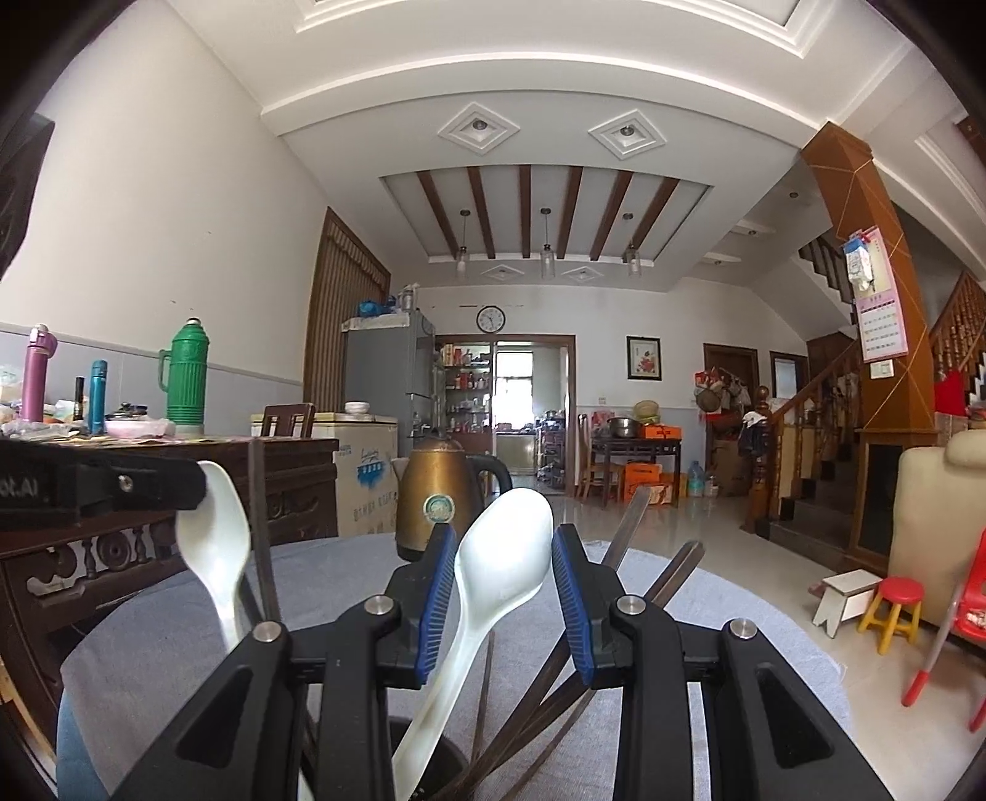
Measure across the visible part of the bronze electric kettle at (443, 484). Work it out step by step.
Actual size ≈ 20.1 cm
Endpoints: (396, 520), (486, 454)
Apparent size = √((486 - 396)² + (520 - 454)²) = 112 px
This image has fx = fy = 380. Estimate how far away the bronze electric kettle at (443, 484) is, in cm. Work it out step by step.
Distance from the camera = focal length · actual size / apparent size = 380 · 20.1 / 112 = 68.2 cm
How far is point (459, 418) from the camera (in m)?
4.871
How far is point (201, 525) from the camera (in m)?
0.107
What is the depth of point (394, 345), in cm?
303.0
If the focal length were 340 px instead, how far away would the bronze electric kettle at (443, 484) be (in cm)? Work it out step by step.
Distance from the camera = focal length · actual size / apparent size = 340 · 20.1 / 112 = 61.0 cm
